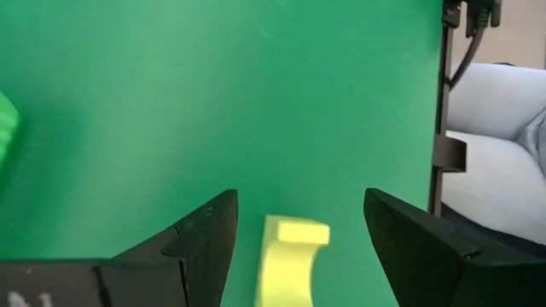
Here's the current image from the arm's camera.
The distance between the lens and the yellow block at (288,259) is 15.2 cm.
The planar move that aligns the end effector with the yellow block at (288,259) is 0.3 cm left and 5.0 cm down.
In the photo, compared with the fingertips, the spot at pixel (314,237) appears lower.
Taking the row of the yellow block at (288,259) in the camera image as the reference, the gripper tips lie above it.
